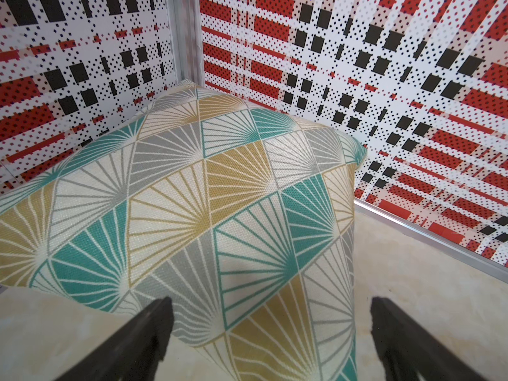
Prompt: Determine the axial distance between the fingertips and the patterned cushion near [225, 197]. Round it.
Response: About 11 centimetres

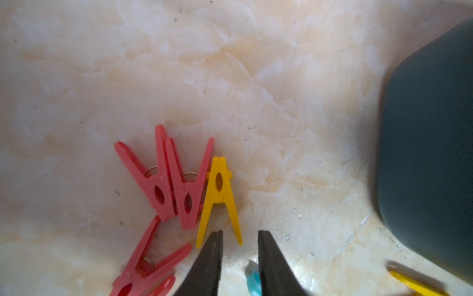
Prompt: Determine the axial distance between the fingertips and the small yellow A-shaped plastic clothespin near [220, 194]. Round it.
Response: About 2 centimetres

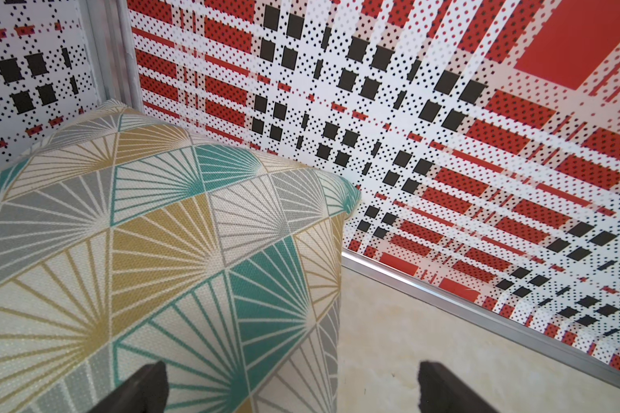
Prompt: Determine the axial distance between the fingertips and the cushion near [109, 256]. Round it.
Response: About 8 centimetres

